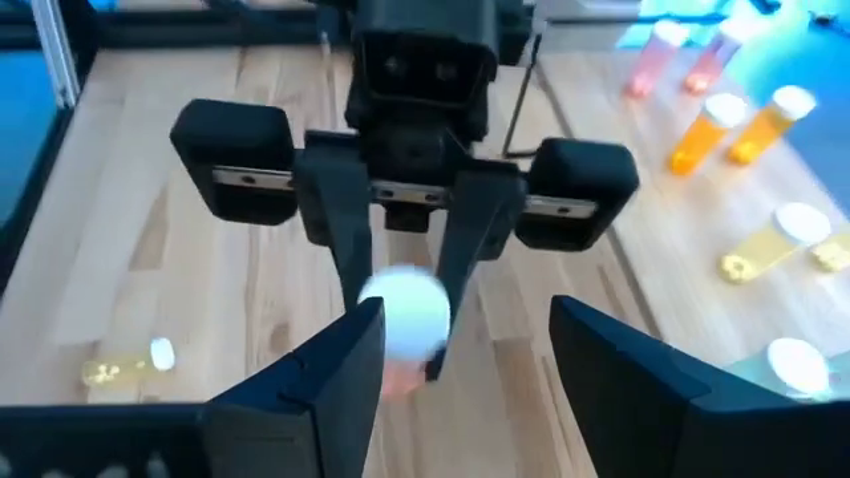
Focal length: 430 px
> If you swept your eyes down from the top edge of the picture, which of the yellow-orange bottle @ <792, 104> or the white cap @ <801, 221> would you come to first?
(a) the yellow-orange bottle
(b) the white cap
a
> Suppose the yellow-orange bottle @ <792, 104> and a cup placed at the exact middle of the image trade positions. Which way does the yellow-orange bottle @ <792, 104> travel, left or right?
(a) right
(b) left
b
